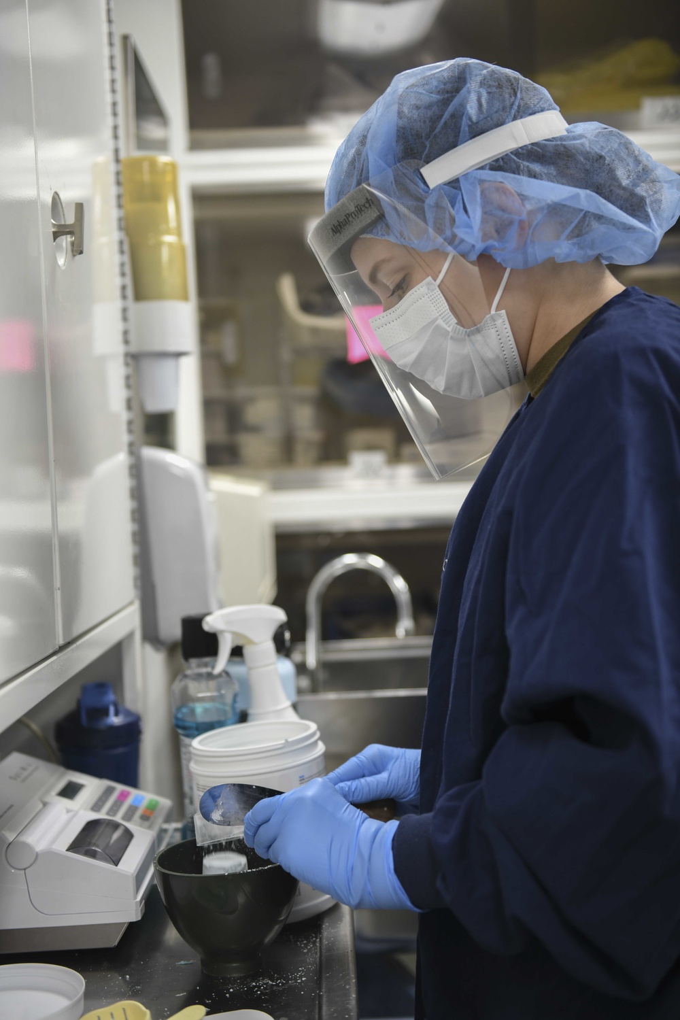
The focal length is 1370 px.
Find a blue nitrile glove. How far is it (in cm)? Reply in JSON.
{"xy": [330, 844], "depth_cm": 99.9}
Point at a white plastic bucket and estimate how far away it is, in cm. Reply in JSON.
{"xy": [263, 768], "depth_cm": 114.6}
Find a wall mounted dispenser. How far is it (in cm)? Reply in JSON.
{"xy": [156, 277], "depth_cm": 151.4}
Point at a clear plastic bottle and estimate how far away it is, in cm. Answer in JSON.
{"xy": [199, 698], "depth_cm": 139.3}
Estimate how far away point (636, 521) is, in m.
0.883
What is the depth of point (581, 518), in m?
0.898
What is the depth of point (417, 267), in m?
1.054
